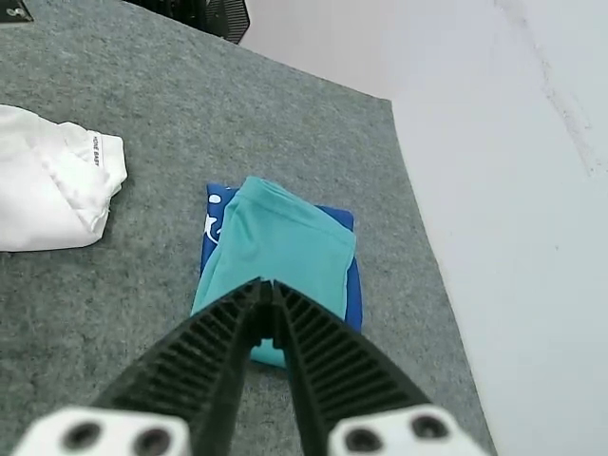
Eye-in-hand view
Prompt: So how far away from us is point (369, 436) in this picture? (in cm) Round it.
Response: 8 centimeters

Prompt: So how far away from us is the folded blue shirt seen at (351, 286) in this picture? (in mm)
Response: 473 millimeters

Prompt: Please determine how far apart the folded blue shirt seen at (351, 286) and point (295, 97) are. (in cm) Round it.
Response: 29 centimeters

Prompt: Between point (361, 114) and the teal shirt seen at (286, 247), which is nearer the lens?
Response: the teal shirt seen at (286, 247)

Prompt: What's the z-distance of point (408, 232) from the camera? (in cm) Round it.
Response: 61 centimeters

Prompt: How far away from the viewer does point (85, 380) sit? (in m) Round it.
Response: 0.31 meters

